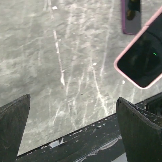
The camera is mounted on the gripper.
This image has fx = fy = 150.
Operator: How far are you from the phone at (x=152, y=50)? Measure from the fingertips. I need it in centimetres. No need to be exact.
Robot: About 16 centimeters
